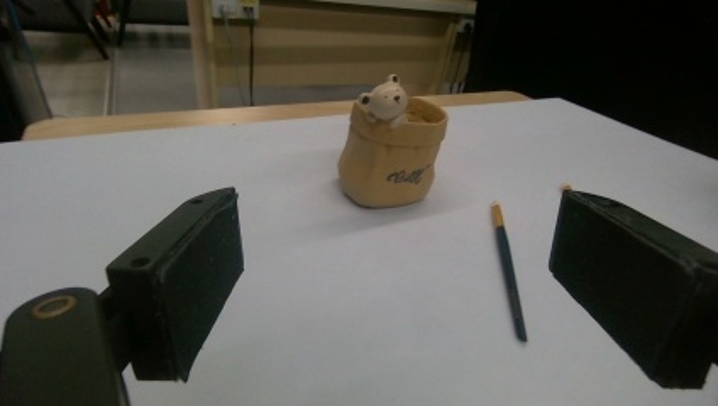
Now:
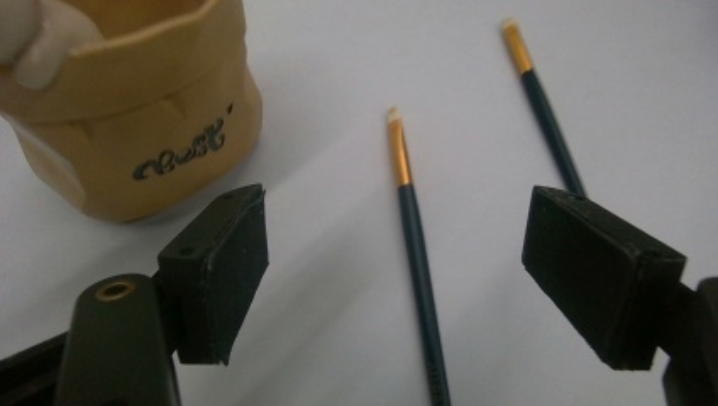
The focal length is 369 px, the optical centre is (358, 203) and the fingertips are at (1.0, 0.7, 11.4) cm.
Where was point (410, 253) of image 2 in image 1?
[500, 254]
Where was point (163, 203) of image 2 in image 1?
[385, 201]
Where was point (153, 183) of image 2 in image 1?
[390, 186]
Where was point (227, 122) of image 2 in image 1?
[424, 172]
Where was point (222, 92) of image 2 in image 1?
[429, 158]
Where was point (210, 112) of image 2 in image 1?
[422, 163]
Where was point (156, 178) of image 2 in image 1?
[392, 184]
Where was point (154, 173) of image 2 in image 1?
[393, 180]
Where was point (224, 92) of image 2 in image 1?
[429, 158]
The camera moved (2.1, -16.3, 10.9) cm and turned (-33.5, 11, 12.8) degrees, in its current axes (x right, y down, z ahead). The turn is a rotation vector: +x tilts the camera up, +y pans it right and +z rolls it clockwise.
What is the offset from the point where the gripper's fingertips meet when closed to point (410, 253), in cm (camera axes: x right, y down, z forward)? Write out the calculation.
Same point in image 1: (500, 254)
Lens distortion: small
Corrected for the turn = (500, 254) rotated by (33.5, -11, -12.8) degrees = (416, 2)
Parallax in y = 2 - 253 = -251 px
Pixels from centre = 2 - 203 = -201 px
Depth = (focal length * move down - pixels from centre * move ahead) / parallax = (369 * (-16.3) - (-201) * 10.9) / (-251) = (-6014.7 - (-2190.9)) / (-251) = -3823.8 / (-251) = 15.2 cm
Right of the camera = (x - centre x) * depth / focal length = (410 - 358) * 15.2 / 369 = 2.1 cm
Down from the camera = (y - centre y) * depth / focal length = (253 - 203) * 15.2 / 369 = 2.1 cm
From the fingertips = (right, down, depth) - fingertips = (2.1, 2.1, 15.2) - (1.0, 0.7, 11.4) = (1.1, 1.4, 3.8) cm
Between the fingers? no
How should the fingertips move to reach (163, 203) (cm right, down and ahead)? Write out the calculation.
Same point in image 1: (385, 201)
Lens distortion: small
Corrected for the turn = (385, 201) rotated by (33.5, -11, -12.8) degrees = (281, -42)
Parallax in y = -42 - 203 = -245 px
Pixels from centre = -42 - 203 = -245 px
Depth = (focal length * move down - pixels from centre * move ahead) / parallax = (369 * (-16.3) - (-245) * 10.9) / (-245) = (-6014.7 - (-2670.5)) / (-245) = -3344.2 / (-245) = 13.6 cm
Right of the camera = (x - centre x) * depth / focal length = (163 - 358) * 13.6 / 369 = -7.2 cm
Down from the camera = (y - centre y) * depth / focal length = (203 - 203) * 13.6 / 369 = 0.0 cm
From the fingertips = (right, down, depth) - fingertips = (-7.2, 0.0, 13.6) - (1.0, 0.7, 11.4) = (-8.2, -0.7, 2.2) cm
Between the fingers? no
